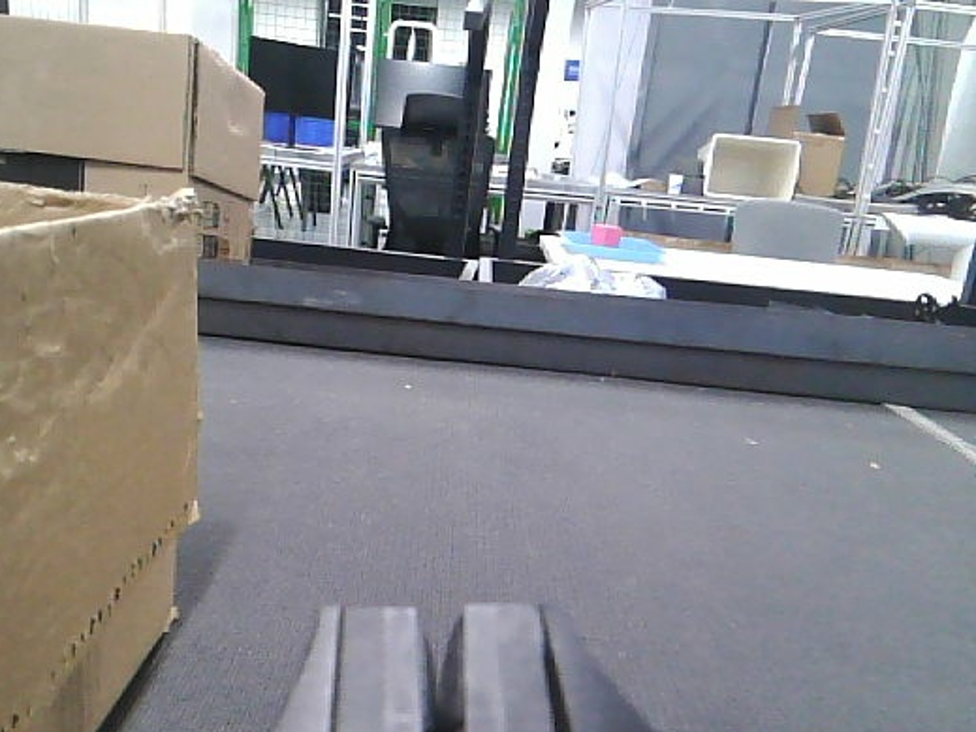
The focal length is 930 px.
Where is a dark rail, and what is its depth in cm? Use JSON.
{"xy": [627, 330], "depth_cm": 95.0}
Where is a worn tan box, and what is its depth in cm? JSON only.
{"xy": [8, 510], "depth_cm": 24.4}
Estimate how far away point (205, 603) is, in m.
0.428
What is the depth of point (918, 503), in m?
0.696
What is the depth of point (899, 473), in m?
0.760
